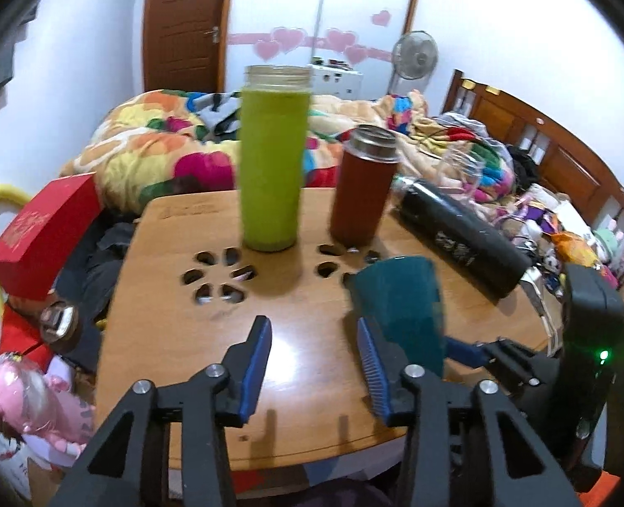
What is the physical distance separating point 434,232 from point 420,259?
0.162 metres

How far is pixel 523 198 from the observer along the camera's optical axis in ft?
2.532

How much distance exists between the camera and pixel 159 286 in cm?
22.2

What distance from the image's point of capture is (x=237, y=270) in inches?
9.84

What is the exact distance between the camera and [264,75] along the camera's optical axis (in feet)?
0.508

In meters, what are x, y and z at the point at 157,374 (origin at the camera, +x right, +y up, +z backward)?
(-0.126, -0.097, -0.162)

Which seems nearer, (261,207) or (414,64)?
(261,207)

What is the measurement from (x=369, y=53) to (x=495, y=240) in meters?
2.301

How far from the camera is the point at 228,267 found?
25.1 centimetres

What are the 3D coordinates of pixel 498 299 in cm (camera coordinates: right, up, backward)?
(24.3, -6.0, -26.3)

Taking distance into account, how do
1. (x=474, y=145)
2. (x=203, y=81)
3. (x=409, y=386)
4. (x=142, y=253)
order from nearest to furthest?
1. (x=409, y=386)
2. (x=142, y=253)
3. (x=474, y=145)
4. (x=203, y=81)

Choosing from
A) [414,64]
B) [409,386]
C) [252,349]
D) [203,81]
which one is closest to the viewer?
[409,386]

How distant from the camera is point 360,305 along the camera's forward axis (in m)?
0.179

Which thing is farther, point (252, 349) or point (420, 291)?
point (420, 291)

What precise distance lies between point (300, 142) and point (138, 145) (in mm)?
470

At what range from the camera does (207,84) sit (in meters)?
2.088

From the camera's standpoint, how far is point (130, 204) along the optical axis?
0.448 metres

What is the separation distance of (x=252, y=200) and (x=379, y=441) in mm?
232

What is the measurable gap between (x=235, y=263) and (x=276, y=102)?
0.535ft

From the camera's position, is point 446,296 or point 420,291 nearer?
point 420,291

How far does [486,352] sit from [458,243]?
0.162 m

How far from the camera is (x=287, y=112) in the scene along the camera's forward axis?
0.569 feet

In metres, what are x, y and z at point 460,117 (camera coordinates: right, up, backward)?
(0.571, 0.532, -0.759)
